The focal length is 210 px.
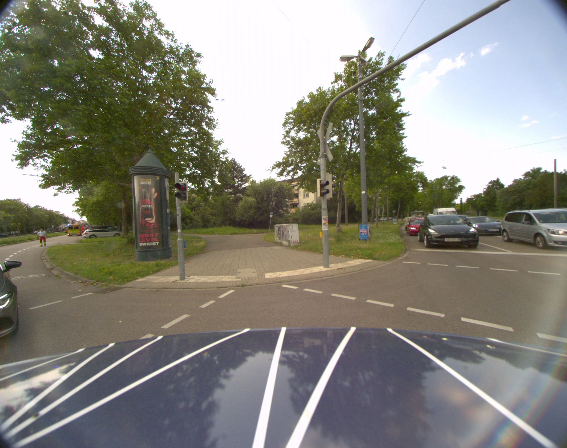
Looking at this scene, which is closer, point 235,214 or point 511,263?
point 511,263

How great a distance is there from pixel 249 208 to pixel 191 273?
86.0 feet

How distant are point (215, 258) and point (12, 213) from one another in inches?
3905

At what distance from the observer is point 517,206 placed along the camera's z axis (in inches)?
1932

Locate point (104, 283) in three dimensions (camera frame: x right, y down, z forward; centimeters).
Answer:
(-549, 181, 630)

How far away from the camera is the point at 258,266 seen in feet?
27.2

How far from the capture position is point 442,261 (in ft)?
24.8

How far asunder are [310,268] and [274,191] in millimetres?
28501

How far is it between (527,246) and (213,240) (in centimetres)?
2196

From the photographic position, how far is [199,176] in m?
16.5

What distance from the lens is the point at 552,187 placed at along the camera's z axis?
4031 centimetres

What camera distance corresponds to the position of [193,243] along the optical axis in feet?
58.3

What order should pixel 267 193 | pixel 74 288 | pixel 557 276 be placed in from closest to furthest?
pixel 557 276, pixel 74 288, pixel 267 193

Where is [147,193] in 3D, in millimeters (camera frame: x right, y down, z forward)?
(-6231, -1420, 9450)

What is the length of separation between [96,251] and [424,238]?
63.5 ft

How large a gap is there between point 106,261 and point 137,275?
4921 mm

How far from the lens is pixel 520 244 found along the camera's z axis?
10.3 meters

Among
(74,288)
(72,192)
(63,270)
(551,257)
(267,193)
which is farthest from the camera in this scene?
(267,193)

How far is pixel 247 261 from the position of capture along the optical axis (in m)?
9.63

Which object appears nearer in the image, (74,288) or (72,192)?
(74,288)

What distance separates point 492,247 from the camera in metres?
9.84

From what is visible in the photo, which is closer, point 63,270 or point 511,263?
point 511,263

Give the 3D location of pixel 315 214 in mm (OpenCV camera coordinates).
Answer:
(7169, -2017, 45504)
